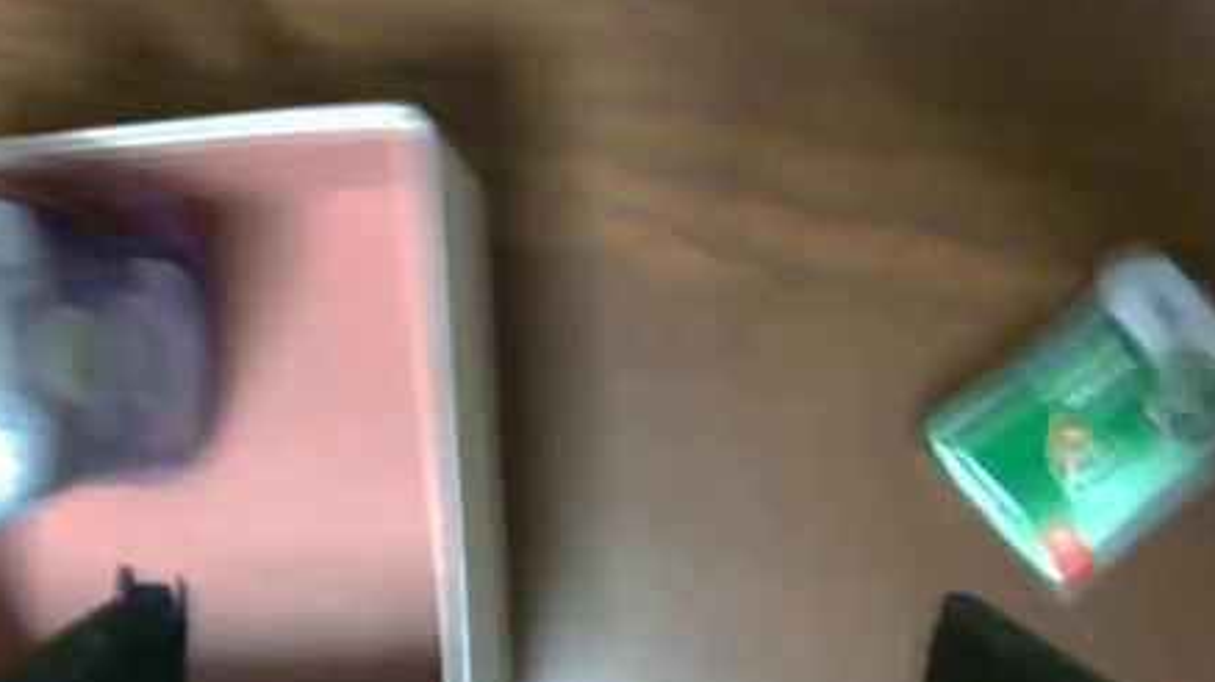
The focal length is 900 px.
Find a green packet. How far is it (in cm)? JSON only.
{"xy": [1102, 417], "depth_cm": 25.8}
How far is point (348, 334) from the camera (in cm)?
30.5
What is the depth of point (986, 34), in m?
0.296
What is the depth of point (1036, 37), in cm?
29.4
